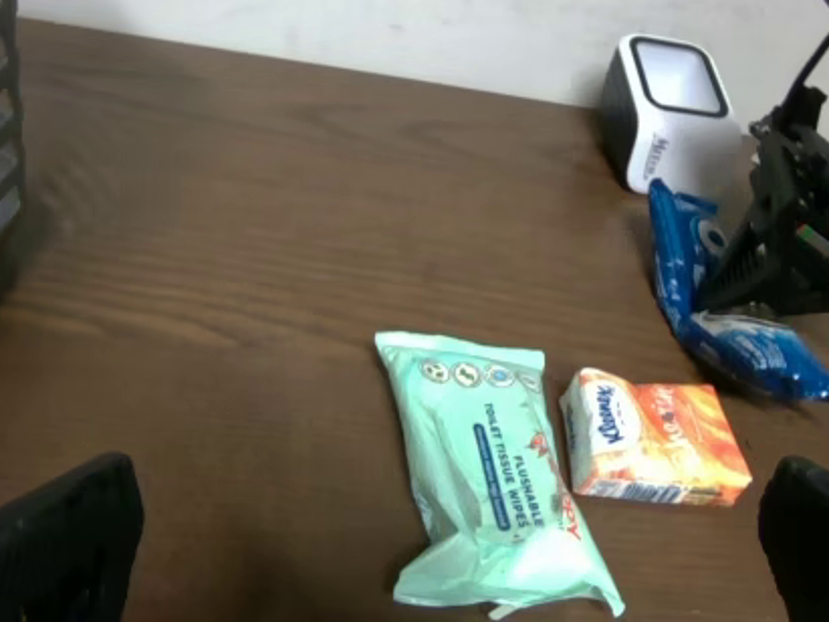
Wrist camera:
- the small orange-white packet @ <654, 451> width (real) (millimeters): 52
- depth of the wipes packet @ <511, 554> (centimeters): 23.0
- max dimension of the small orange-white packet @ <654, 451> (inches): 2.9
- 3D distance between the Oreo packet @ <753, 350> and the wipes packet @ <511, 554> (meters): 0.184
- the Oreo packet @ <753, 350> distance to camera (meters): 0.339
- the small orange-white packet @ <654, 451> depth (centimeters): 27.7
